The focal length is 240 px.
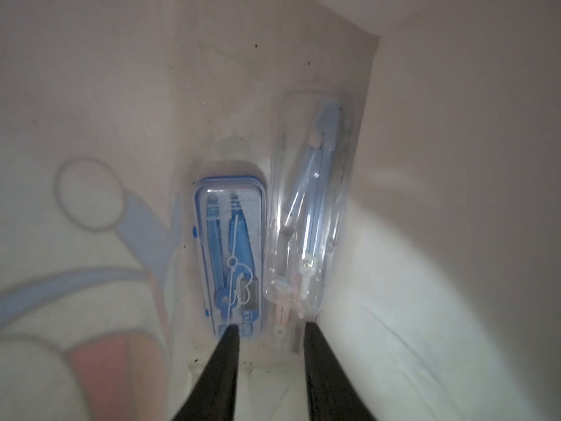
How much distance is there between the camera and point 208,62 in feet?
0.405

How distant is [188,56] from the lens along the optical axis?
120 millimetres

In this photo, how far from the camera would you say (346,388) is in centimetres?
6.7

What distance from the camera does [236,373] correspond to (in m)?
0.089

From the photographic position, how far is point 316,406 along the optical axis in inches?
3.30

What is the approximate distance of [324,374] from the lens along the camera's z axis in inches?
2.82

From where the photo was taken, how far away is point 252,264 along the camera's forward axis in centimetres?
19.2

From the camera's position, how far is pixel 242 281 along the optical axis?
0.196 metres
